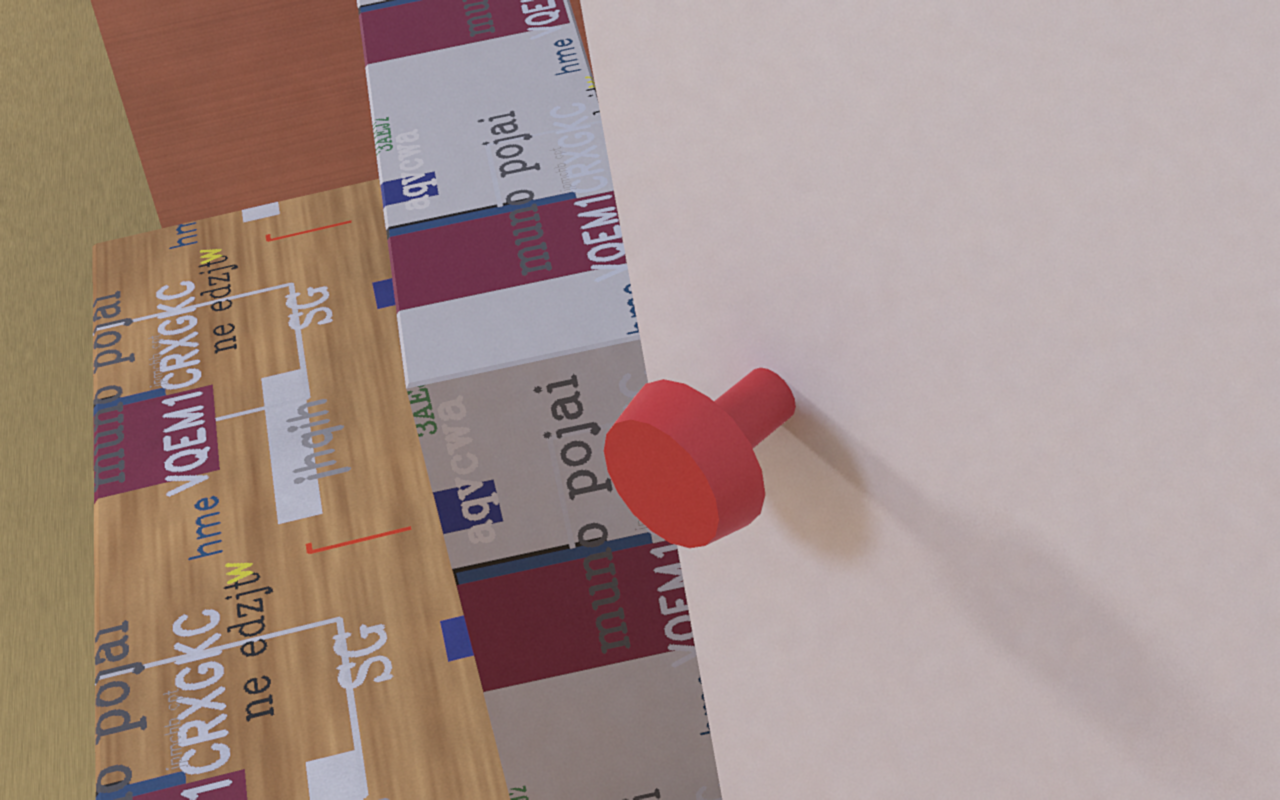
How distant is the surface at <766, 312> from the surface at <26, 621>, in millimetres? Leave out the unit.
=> 1867
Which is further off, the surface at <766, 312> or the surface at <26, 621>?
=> surface at <26, 621>
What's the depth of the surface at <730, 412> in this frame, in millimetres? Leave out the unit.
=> 368
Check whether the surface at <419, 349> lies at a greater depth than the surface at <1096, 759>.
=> Yes.
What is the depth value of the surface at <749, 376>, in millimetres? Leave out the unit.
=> 375
